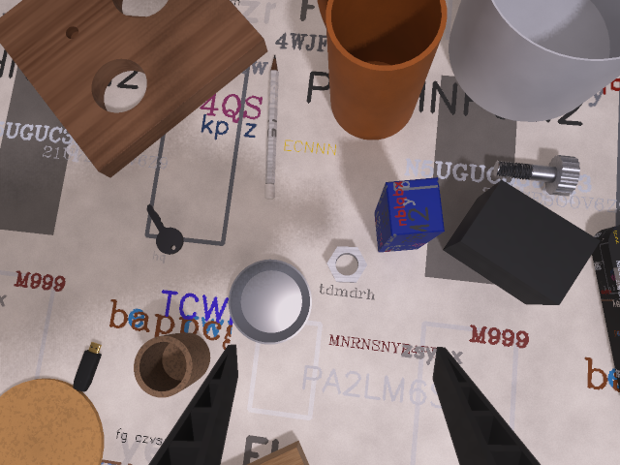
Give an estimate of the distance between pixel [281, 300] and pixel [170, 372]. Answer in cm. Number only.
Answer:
9.7
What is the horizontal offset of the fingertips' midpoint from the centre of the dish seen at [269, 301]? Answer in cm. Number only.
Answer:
5.5
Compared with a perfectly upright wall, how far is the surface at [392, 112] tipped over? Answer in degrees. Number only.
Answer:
0
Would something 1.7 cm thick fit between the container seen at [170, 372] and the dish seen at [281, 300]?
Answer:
yes
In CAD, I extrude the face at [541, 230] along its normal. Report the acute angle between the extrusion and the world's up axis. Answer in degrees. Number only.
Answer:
0
